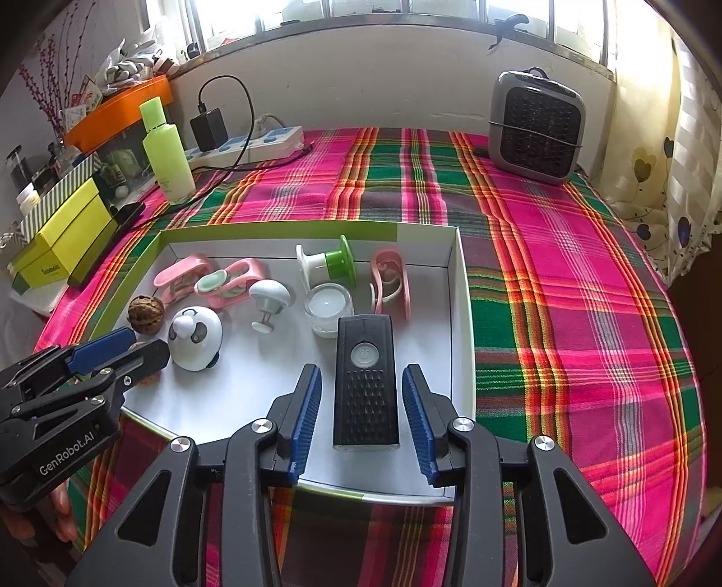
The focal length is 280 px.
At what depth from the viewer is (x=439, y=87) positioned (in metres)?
0.38

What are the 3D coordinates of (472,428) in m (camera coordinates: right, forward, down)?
(0.036, 0.076, 0.039)

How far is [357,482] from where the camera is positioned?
11.0 centimetres

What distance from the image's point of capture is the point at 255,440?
0.07 meters

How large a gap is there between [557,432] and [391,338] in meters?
0.11

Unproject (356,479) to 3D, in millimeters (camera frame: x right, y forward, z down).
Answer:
(-1, 111, 82)

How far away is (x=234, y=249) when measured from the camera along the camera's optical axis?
0.20 metres

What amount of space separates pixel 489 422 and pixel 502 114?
1.009 ft

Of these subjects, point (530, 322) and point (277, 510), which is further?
point (530, 322)

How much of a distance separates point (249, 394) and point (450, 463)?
0.375 feet

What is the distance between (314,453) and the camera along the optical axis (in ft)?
0.39

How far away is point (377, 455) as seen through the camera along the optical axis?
117 millimetres

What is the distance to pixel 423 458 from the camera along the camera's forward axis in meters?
0.08

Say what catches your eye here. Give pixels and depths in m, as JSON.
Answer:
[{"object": "black remote", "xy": [365, 381], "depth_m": 0.118}]

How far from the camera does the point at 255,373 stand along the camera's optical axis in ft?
0.49

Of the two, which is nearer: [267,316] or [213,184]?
[267,316]

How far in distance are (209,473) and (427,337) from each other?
127mm

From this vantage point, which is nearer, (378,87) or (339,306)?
(339,306)
